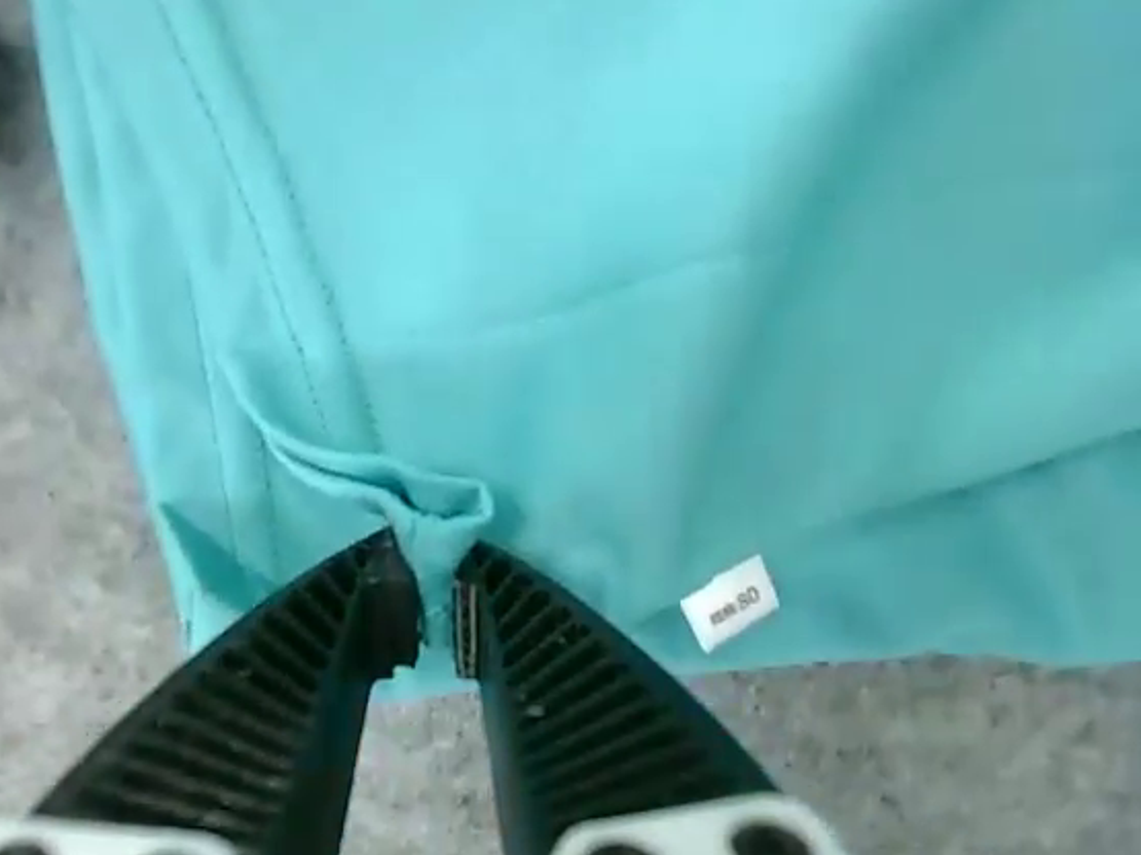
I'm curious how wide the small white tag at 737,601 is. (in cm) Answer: approx. 1.5 cm
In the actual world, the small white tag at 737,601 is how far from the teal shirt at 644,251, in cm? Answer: approx. 5.8 cm
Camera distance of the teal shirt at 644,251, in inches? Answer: approx. 5.2 in
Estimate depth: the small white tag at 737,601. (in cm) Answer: approx. 14.9 cm
